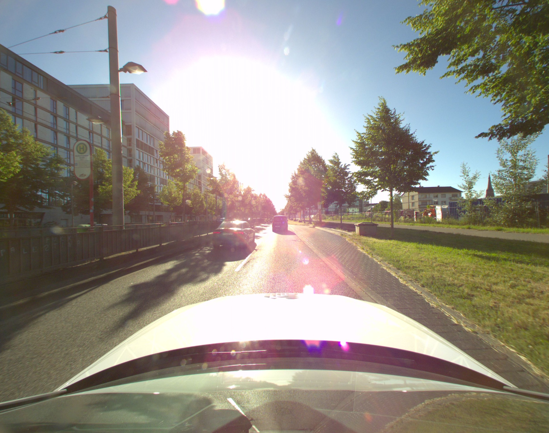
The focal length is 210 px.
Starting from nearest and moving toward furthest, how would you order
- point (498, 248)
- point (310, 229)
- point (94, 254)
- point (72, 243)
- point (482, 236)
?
point (72, 243), point (94, 254), point (498, 248), point (482, 236), point (310, 229)

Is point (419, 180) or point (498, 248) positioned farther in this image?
point (419, 180)

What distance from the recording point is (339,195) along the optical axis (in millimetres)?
21089

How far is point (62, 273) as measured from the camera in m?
4.56

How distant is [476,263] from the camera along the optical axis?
5.63 meters

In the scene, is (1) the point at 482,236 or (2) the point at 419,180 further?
(1) the point at 482,236

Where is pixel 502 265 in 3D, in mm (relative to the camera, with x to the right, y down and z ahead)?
(5986, 1324, 5474)

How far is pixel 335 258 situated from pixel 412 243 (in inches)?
163

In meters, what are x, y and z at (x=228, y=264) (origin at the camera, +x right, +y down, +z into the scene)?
(-1.63, 1.60, 6.75)

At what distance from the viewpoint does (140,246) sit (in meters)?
7.43

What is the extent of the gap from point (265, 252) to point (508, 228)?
17.8 metres

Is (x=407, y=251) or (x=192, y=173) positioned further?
(x=192, y=173)

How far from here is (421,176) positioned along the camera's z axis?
10157 mm

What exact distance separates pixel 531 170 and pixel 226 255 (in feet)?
75.9

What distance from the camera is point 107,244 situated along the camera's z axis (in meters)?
6.03

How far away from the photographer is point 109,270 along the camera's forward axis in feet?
17.8

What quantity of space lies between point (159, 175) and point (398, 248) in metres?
76.5

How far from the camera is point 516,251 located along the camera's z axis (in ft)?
24.3

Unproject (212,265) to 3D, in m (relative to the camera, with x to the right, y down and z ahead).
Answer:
(-2.16, 1.62, 6.72)

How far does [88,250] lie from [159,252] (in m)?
2.94

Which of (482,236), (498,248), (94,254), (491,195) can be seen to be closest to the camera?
(94,254)

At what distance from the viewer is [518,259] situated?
6007 mm

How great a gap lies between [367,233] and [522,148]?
1379 centimetres
